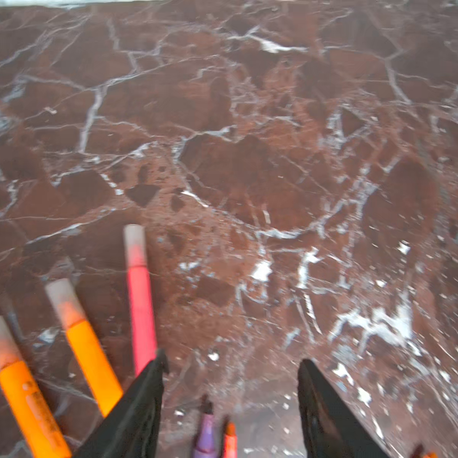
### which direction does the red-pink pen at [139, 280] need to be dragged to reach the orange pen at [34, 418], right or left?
Left.

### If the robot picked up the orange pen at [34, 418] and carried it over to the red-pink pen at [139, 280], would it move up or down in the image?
Up.

